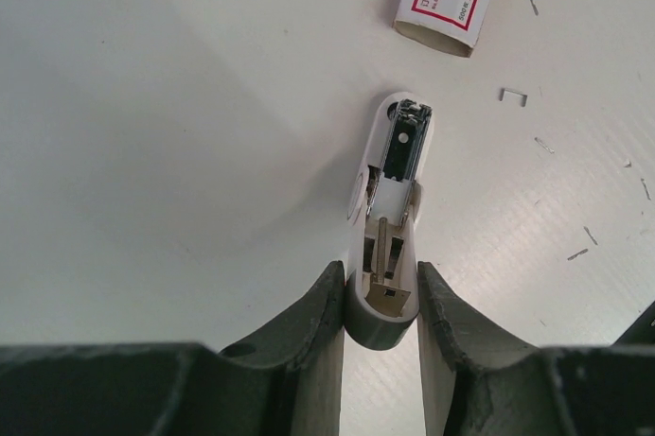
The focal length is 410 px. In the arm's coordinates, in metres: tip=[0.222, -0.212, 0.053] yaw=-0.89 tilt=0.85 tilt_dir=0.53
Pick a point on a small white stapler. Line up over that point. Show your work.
Small white stapler: at (393, 198)
Where the gripper would land: (382, 271)
Error right in the image ≈ 0.008 m
Error up in the image ≈ 0.027 m
Image right, in the arm's axes = (cos(yaw), sin(yaw)) = (cos(-0.89), sin(-0.89)) = (0.629, -0.777)
Image up, in the arm's axes = (-sin(yaw), cos(yaw)) = (0.777, 0.629)
Move = error right × image right + error up × image up = 0.008 × (0.629, -0.777) + 0.027 × (0.777, 0.629) = (0.026, 0.011) m
New position = tip + move = (0.222, -0.212) + (0.026, 0.011) = (0.248, -0.201) m
Length of the move = √(0.026² + 0.011²) = 0.028 m
Lined up already (within 0.02 m)? 0.028 ≥ 0.02, so no
